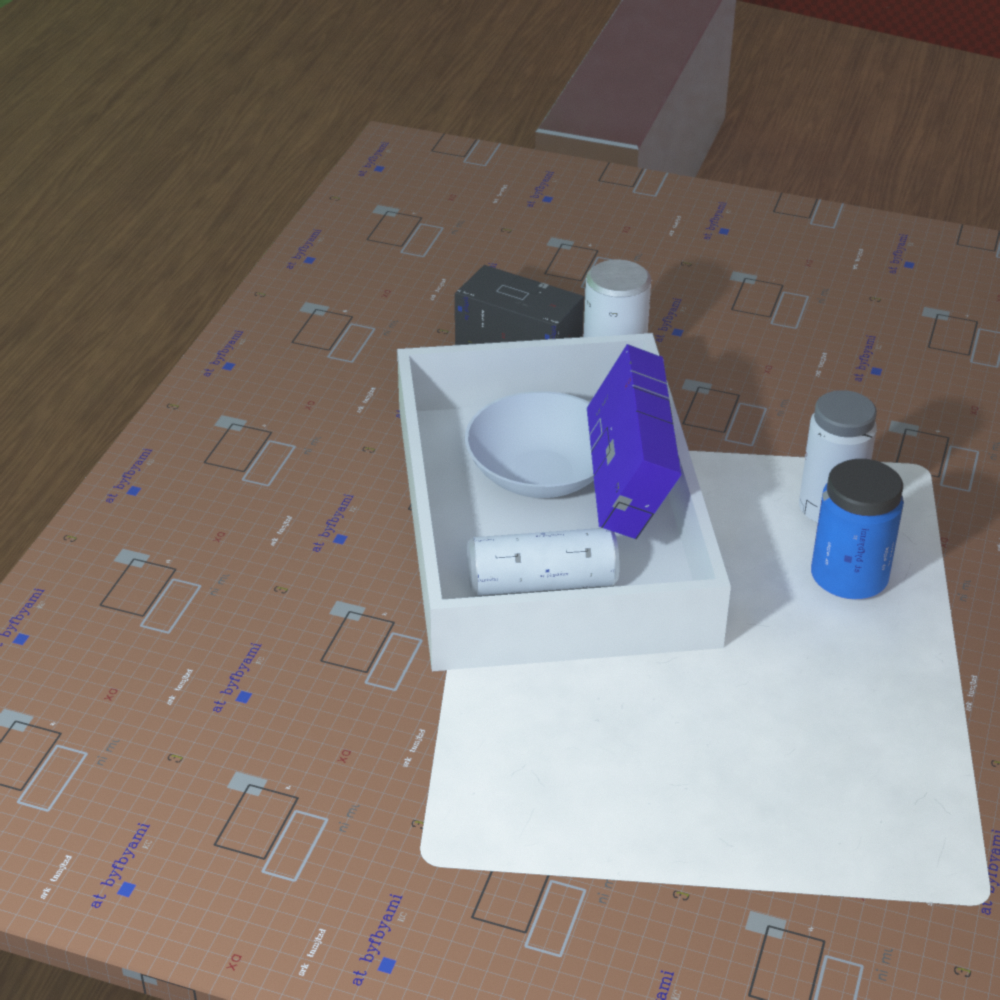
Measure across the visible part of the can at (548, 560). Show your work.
Real size ≈ 13.5 cm
Endpoints: (468, 566), (618, 555)
Size in the image = √((618 − 468)² + (566 − 555)²) = 150 px
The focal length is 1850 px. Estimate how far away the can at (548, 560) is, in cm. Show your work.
Depth = focal length × real size / size in the image = 1850 × 13.5 / 150 = 166.5 cm
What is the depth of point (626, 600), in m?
1.595
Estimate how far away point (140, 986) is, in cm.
139.7
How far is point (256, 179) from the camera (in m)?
3.517
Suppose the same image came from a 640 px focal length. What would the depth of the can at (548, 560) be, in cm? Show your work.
Depth = focal length × real size / size in the image = 640 × 13.5 / 150 = 57.6 cm
